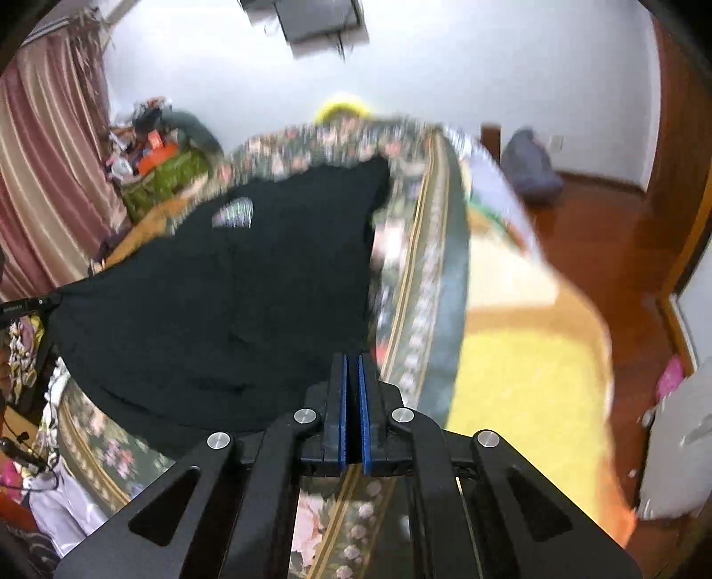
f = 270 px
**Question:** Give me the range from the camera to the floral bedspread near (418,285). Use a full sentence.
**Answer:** Along the camera's viewing axis, the floral bedspread near (418,285) is 25.2 centimetres out.

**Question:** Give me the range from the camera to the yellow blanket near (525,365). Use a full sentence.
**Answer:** Along the camera's viewing axis, the yellow blanket near (525,365) is 18.6 centimetres out.

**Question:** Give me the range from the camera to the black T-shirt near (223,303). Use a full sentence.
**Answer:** Along the camera's viewing axis, the black T-shirt near (223,303) is 27.2 centimetres out.

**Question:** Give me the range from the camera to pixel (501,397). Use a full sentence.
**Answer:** Along the camera's viewing axis, pixel (501,397) is 18.0 centimetres out.

